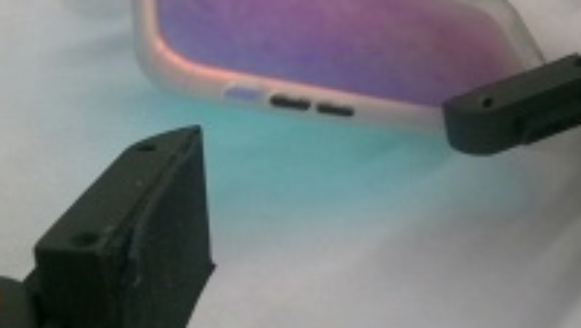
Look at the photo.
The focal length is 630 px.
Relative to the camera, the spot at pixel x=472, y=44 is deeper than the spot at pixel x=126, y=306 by fifteen centimetres.
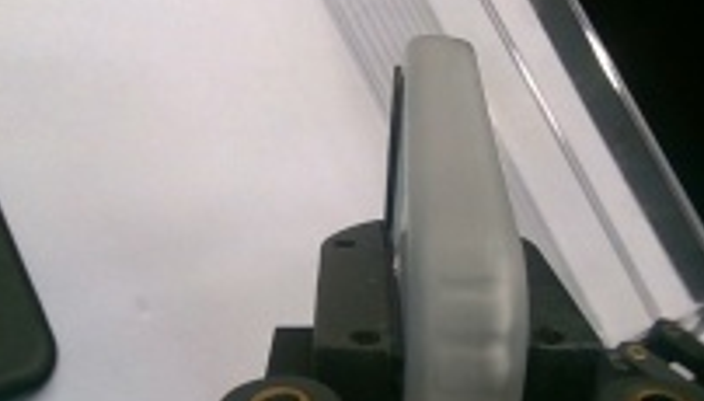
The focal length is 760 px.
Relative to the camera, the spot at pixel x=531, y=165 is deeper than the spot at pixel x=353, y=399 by thirty-six centimetres.
